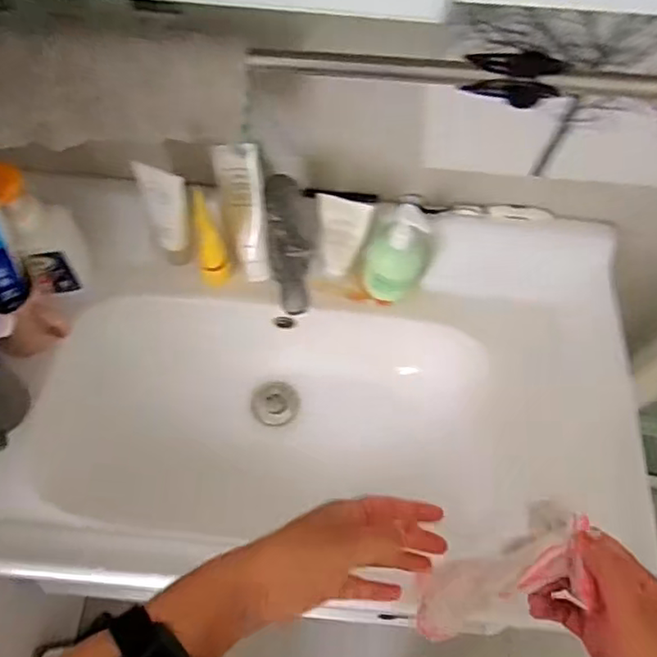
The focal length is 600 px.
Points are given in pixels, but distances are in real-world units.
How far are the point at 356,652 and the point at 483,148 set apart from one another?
41.04 inches

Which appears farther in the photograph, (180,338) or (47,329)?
(180,338)

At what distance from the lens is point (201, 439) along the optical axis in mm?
824

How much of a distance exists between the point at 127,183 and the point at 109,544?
0.46 meters

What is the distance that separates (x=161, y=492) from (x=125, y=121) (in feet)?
1.62

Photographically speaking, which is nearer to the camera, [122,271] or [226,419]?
[122,271]

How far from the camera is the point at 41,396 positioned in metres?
0.69

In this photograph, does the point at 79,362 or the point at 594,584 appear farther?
the point at 79,362

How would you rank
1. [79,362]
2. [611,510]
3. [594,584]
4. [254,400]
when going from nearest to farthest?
[594,584]
[611,510]
[79,362]
[254,400]

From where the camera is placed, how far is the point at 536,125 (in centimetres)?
65.3

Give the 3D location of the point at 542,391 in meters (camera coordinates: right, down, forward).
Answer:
(0.247, 0.072, 0.704)

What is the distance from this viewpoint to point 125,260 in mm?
728

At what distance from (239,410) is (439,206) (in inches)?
15.05

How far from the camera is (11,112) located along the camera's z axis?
0.50 metres

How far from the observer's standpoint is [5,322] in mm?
568

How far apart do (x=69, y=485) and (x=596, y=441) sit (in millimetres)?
619

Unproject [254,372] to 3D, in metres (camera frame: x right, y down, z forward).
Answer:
(-0.102, 0.060, 0.823)

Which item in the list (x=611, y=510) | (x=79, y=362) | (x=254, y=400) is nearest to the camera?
(x=611, y=510)

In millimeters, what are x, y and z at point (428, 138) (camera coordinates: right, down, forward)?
(113, -214, 671)

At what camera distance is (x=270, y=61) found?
1.546 ft

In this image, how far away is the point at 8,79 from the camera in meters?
0.48

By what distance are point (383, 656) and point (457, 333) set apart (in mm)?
831

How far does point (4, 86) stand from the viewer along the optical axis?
0.49 meters
